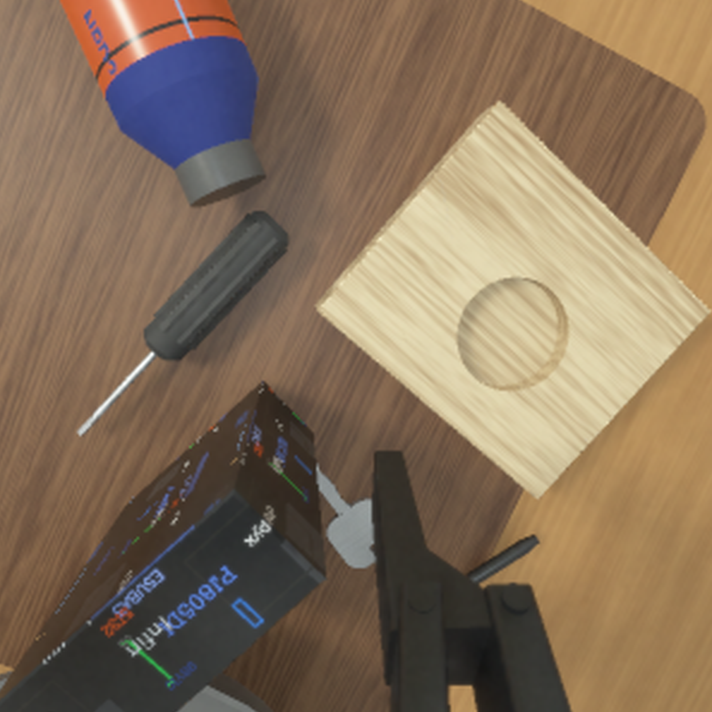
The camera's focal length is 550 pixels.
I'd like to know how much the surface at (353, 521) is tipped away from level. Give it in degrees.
approx. 1°
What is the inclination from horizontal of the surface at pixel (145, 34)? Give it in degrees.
approx. 5°
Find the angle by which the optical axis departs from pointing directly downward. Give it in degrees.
approx. 12°
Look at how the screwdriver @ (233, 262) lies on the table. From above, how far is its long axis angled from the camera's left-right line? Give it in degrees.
approx. 46°
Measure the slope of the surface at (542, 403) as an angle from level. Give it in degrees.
approx. 0°
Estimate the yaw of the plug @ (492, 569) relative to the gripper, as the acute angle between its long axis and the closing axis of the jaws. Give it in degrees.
approx. 32°
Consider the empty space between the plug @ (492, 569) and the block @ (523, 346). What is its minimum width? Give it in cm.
approx. 3cm
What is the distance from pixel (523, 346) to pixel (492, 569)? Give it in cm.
approx. 11cm
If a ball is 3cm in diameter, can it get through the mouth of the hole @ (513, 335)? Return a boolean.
true
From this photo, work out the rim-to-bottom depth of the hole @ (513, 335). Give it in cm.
approx. 1cm
